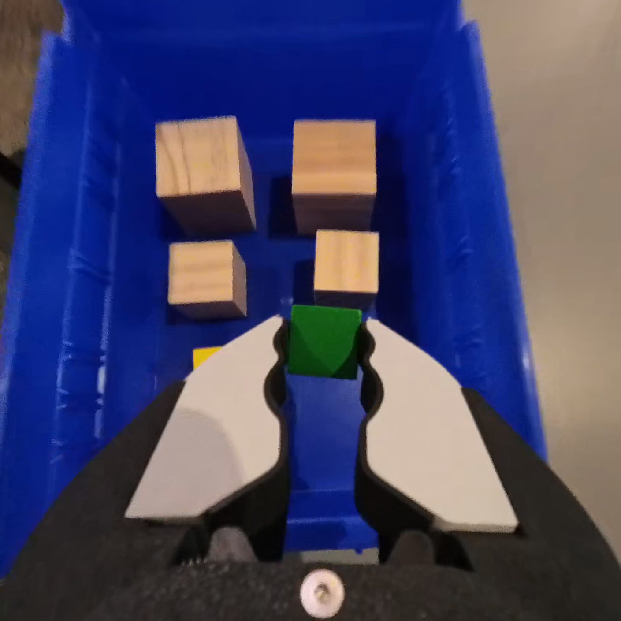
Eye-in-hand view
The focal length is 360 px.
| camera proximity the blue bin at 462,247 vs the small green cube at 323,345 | The small green cube |
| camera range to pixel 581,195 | 27.4cm |
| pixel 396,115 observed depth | 27.5cm |
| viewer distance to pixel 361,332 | 12.1cm |
